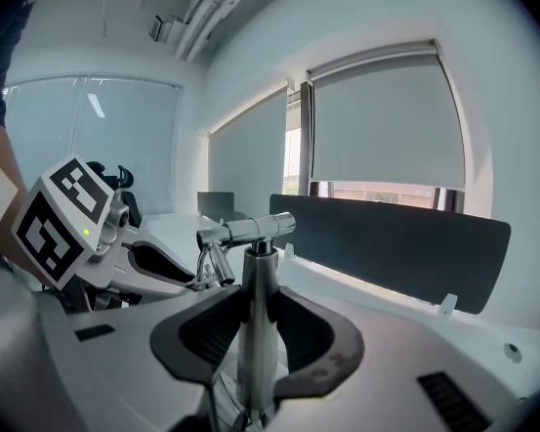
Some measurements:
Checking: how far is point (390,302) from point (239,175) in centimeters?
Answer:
117.8
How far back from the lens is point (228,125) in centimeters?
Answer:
127.7
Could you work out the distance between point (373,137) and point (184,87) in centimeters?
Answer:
209.2
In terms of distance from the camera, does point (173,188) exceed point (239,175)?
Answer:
yes
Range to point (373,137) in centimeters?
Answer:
53.8
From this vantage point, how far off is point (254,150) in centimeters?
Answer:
102.0
